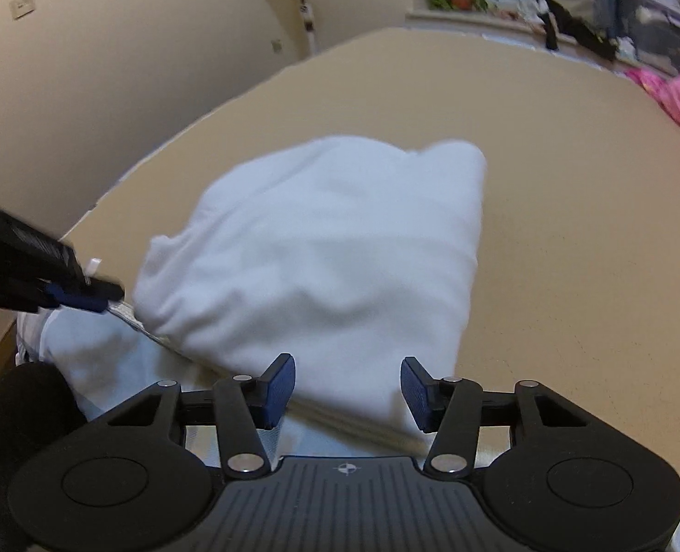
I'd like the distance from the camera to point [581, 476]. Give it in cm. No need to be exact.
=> 4 cm or so.
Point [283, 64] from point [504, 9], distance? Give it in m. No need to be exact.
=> approx 1.53 m
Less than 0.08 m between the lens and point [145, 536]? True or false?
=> true
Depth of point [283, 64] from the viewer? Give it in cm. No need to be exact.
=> It's 196 cm away.
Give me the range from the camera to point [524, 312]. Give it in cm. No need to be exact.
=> That's 26 cm.
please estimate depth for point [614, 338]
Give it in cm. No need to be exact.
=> Point [614, 338] sits about 24 cm away.
